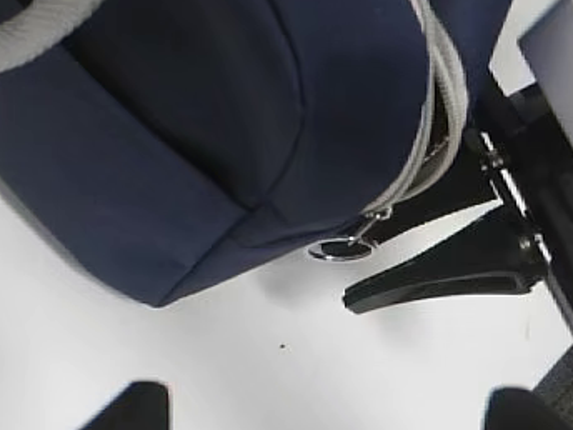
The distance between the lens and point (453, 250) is 27.6 cm.
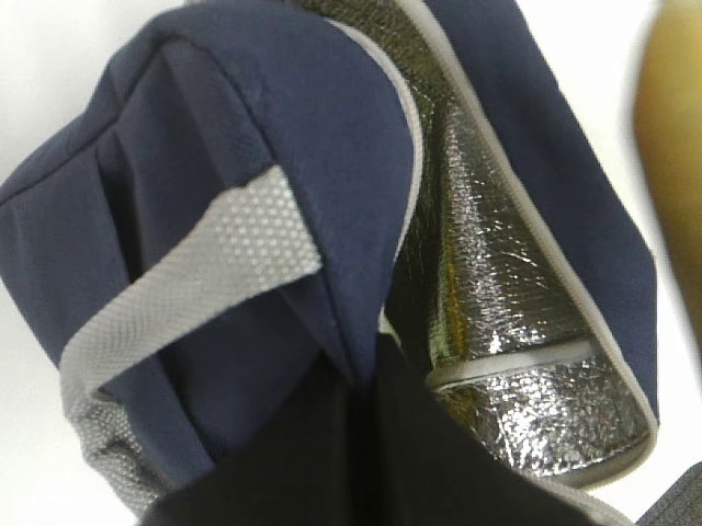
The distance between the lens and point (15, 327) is 28.0 cm.
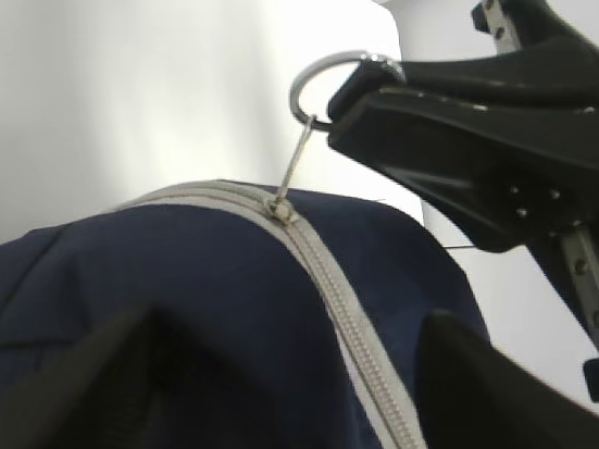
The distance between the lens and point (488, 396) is 8.5 cm.
